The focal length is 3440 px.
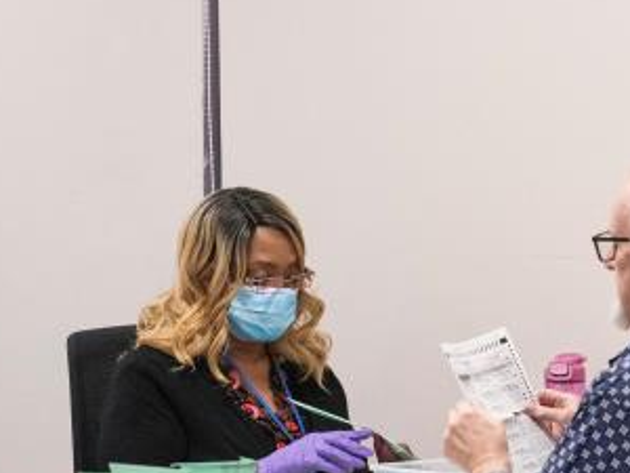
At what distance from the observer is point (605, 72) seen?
728 cm

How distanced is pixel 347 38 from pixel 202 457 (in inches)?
82.1

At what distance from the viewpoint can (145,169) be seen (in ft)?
29.2

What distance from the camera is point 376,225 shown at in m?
8.15

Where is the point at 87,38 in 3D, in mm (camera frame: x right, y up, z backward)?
(-599, 519, -9093)

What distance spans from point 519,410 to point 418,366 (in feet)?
8.28

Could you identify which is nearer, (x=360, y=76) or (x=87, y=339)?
(x=87, y=339)

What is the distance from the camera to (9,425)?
31.0ft

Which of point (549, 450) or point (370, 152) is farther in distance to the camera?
point (370, 152)

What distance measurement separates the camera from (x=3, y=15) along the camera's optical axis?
9.40 meters

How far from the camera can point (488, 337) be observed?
551 centimetres

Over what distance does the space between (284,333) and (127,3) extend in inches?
99.0

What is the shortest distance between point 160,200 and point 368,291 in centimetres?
85

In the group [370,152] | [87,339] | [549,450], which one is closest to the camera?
[549,450]

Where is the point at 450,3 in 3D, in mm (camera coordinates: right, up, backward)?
(310, 533, -7875)

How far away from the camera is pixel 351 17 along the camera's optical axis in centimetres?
825

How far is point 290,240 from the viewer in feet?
21.7

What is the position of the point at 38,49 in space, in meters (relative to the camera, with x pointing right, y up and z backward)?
(-0.74, 0.50, -9.26)

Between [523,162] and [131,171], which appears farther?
[131,171]

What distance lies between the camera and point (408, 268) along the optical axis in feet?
26.4

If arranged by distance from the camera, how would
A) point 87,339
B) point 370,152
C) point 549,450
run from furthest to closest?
point 370,152 > point 87,339 > point 549,450

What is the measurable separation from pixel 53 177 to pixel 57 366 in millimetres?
509

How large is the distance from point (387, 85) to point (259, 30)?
1.85 feet
